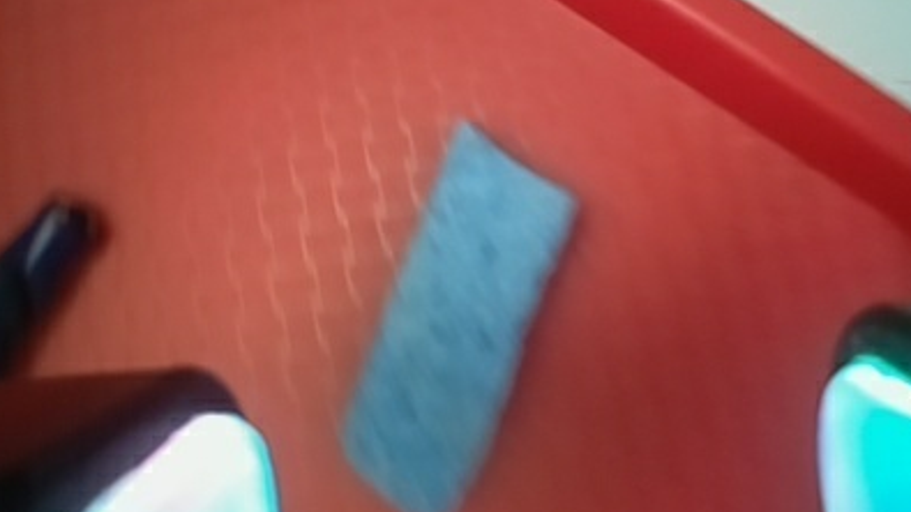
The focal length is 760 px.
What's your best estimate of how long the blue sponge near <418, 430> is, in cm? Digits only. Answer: 6.5
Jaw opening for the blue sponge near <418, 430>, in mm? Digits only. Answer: 26
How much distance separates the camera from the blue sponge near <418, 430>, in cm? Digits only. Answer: 13.6
